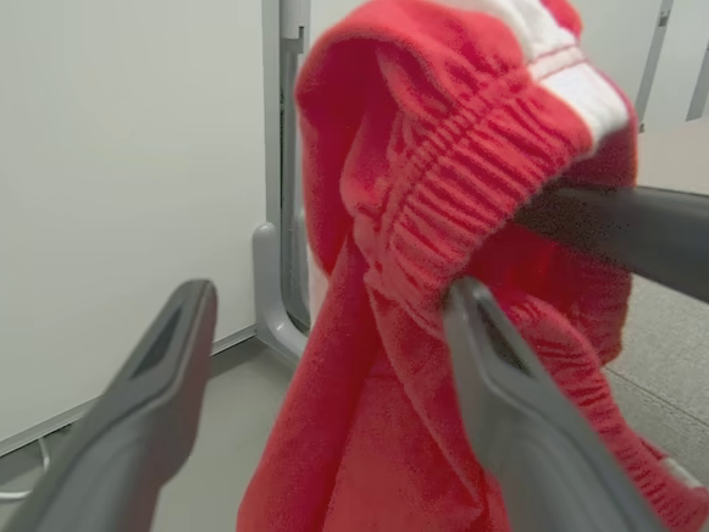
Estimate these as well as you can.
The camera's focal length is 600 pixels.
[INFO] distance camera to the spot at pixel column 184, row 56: 66.4 cm
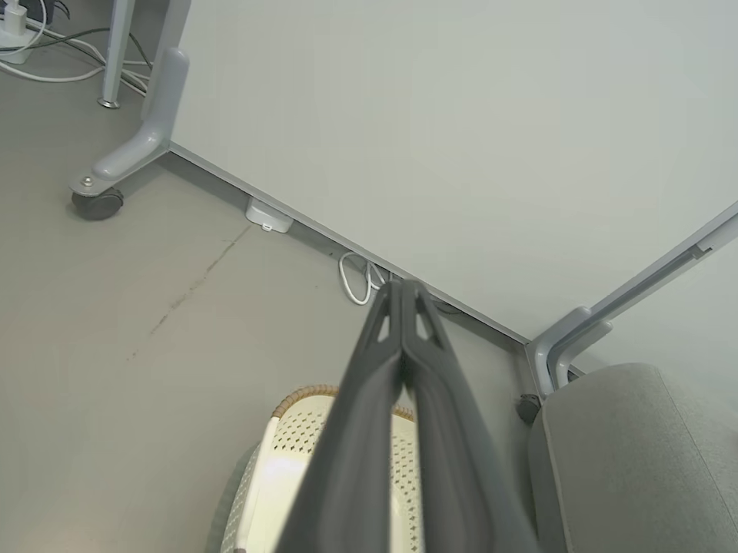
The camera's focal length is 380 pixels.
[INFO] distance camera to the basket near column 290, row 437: 50.7 cm
